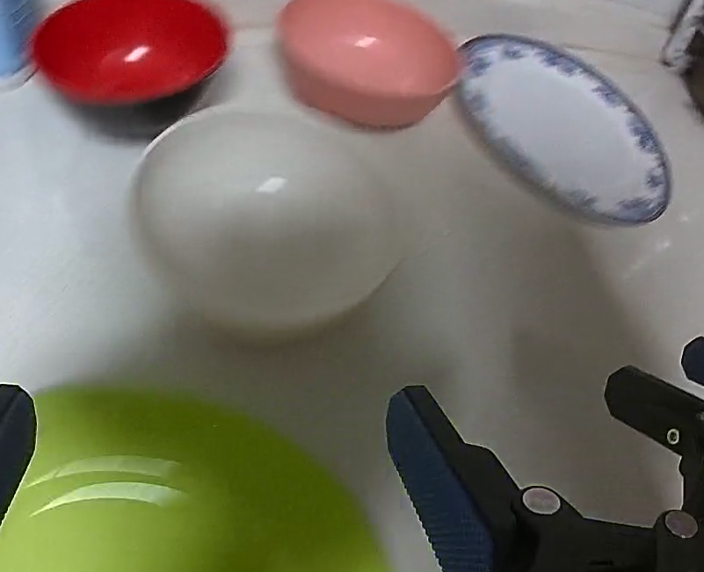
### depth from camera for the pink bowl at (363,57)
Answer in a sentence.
The pink bowl at (363,57) sits 0.358 metres from the camera.

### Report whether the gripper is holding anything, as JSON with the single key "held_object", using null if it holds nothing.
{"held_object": null}

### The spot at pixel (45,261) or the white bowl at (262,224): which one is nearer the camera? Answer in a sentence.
In the depth comparison of the spot at pixel (45,261) and the white bowl at (262,224), the closer one is the spot at pixel (45,261).

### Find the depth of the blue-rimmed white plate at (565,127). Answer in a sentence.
Measured from the camera, the blue-rimmed white plate at (565,127) is 0.399 metres away.

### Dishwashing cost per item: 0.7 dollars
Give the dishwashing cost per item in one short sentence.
The dishwashing cost is 0.7 dollars per item.

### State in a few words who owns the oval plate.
Can't tell from the photo.

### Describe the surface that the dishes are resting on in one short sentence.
The dishes are on a smooth, off-white surface.

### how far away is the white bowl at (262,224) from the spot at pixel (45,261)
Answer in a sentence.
The Euclidean distance from the spot at pixel (45,261) to the white bowl at (262,224) measures 0.114 metres.

